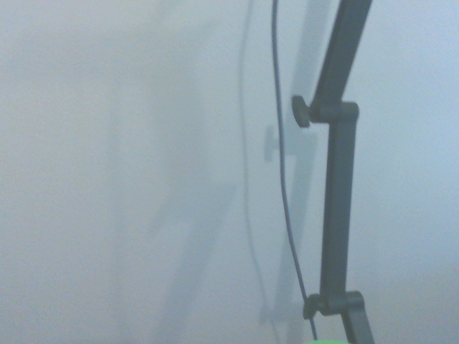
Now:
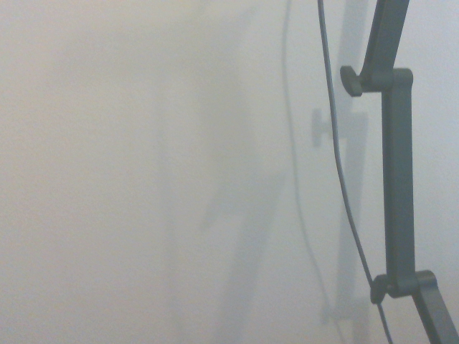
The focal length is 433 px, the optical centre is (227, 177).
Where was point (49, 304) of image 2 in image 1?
out of view
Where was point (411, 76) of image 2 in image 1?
[357, 110]
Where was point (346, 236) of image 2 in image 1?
[288, 245]
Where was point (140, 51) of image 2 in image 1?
[94, 59]
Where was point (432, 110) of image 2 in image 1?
[379, 134]
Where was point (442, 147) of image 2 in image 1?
[385, 168]
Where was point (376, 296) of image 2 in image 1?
[309, 312]
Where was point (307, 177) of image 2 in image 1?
[256, 189]
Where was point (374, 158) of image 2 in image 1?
[320, 174]
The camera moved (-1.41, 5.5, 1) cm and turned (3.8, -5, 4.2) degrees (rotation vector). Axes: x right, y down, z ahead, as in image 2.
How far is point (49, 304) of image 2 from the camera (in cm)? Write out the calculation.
Match in image 1: out of view, so can't triangulate
Estimated depth ≈ 57.7 cm
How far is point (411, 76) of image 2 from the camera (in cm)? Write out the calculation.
Match in image 1: (357, 110)
Lens distortion: small
Corrected for the turn = (357, 110) rotated by (-3.8, 5, -4.2) degrees = (394, 127)
Parallax in y = 127 - 76 = 51 px
Pixels from centre = 127 - 177 = -50 px
Depth = (focal length * move down - pixels from centre * move ahead) / parallax = (433 * 5.5 - (-50) * 1) / 51 = (2381.5 - (-50)) / 51 = 2431.5 / 51 = 47.7 cm
